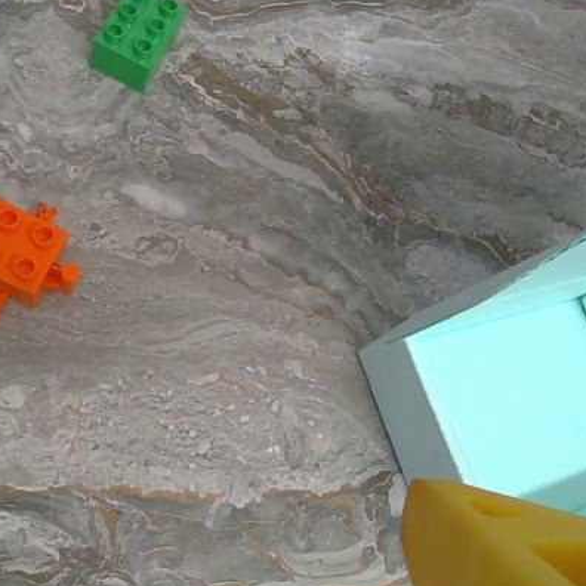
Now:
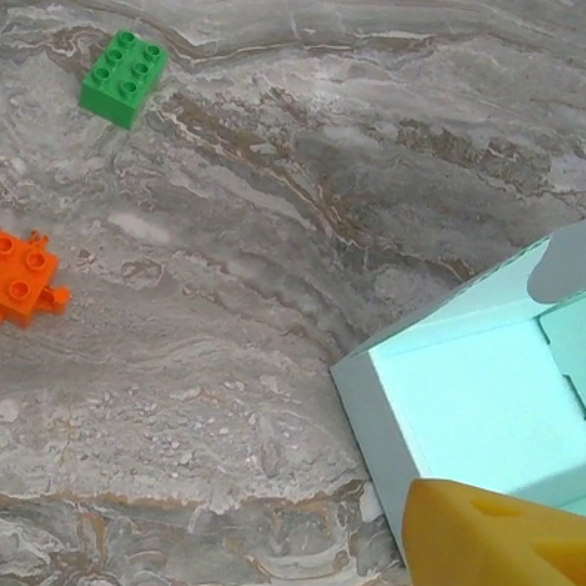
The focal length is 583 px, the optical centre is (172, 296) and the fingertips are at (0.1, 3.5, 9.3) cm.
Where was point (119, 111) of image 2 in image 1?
[132, 72]
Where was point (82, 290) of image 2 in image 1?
[93, 267]
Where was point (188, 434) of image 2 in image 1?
[207, 422]
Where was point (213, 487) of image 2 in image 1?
[233, 479]
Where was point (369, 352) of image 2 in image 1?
[404, 340]
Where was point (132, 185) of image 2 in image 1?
[146, 153]
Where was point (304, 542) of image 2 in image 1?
[329, 537]
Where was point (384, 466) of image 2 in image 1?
[415, 457]
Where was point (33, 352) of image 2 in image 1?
[40, 334]
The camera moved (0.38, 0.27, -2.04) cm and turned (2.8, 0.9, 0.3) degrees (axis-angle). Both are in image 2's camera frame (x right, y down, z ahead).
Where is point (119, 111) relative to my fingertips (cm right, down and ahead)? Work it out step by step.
In image 1: (132, 72)
Lens distortion: small
Corrected for the turn = (132, 72) rotated by (-2.8, -0.9, -0.3) degrees = (122, 104)
Parallax in y = 104 − 111 = -7 px, too small to triangulate
Estimated depth ≈ 31.9 cm
Right of the camera = (x − centre x) × depth / focal length = (119 − 172) × 31.9 / 583 = -2.9 cm
Down from the camera = (y − centre y) × depth / focal length = (111 − 296) × 31.9 / 583 = -10.1 cm
From the fingertips = (right, down, depth) − fingertips = (-2.9, -10.1, 31.9) − (0.1, 3.5, 9.3) = (-3.0, -13.6, 22.6) cm
Between the fingers? no
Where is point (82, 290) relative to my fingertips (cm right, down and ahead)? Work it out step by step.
In image 1: (93, 267)
Lens distortion: small
Corrected for the turn = (93, 267) rotated by (-2.8, -0.9, -0.3) degrees = (84, 296)
Parallax in y = 296 − 290 = 6 px, too small to triangulate
Estimated depth ≈ 28.4 cm
Right of the camera = (x − centre x) × depth / focal length = (82 − 172) × 28.4 / 583 = -4.4 cm
Down from the camera = (y − centre y) × depth / focal length = (290 − 296) × 28.4 / 583 = -0.3 cm
From the fingertips = (right, down, depth) − fingertips = (-4.4, -0.3, 28.4) − (0.1, 3.5, 9.3) = (-4.5, -3.8, 19.1) cm
Between the fingers? no
